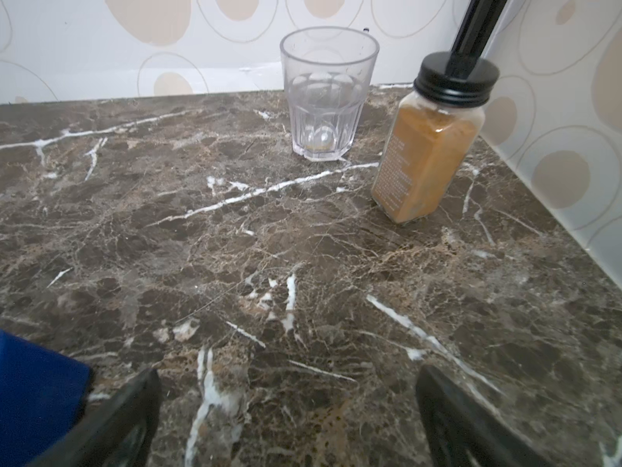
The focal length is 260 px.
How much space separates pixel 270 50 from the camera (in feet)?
1.211

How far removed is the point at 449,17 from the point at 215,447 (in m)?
0.514

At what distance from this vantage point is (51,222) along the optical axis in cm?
20.4

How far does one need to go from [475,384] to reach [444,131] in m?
0.139

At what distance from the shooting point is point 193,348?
0.157 m

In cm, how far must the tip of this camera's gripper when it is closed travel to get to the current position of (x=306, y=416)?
6.4

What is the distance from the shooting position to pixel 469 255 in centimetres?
21.4

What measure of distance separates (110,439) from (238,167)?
0.228 m

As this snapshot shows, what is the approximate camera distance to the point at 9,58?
0.317 metres

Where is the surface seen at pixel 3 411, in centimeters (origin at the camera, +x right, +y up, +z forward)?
(-12.4, -6.7, 9.4)

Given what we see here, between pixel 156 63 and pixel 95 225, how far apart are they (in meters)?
0.269

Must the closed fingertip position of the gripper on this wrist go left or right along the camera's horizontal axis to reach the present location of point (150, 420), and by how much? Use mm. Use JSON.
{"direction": "left", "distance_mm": 47}

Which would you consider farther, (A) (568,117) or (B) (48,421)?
(A) (568,117)

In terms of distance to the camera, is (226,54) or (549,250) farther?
(226,54)

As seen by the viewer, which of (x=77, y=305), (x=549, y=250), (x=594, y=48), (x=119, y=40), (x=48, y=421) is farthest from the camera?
(x=119, y=40)

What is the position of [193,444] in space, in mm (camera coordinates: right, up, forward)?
(-61, -101, 130)

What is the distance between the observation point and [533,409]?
15.5 cm

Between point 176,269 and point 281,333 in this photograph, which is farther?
point 176,269

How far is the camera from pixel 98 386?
140 millimetres

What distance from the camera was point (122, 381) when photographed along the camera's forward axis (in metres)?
0.143

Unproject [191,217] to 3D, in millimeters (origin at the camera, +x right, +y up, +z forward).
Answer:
(-105, 13, 219)

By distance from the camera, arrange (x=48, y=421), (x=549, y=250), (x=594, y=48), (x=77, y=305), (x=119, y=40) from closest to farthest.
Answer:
1. (x=48, y=421)
2. (x=77, y=305)
3. (x=549, y=250)
4. (x=594, y=48)
5. (x=119, y=40)

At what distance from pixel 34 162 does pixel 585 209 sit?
562mm

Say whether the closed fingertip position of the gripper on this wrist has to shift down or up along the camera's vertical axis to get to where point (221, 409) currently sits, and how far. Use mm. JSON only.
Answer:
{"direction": "down", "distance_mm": 40}

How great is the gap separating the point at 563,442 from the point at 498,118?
35.2 centimetres

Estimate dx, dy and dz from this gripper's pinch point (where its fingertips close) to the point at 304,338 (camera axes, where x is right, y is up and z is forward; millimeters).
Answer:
(3, -12, 71)

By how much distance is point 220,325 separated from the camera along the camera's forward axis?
0.167m
